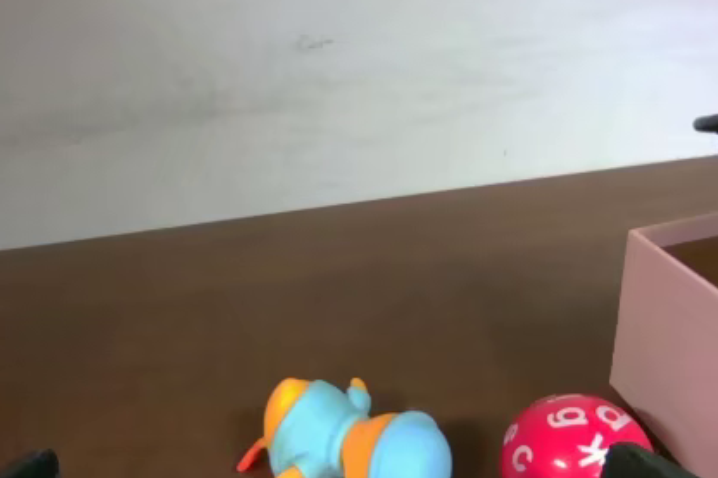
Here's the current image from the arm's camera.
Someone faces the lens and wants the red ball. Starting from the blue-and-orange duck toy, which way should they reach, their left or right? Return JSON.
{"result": "left"}
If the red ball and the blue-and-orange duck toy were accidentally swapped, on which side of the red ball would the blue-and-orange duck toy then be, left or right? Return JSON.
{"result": "right"}
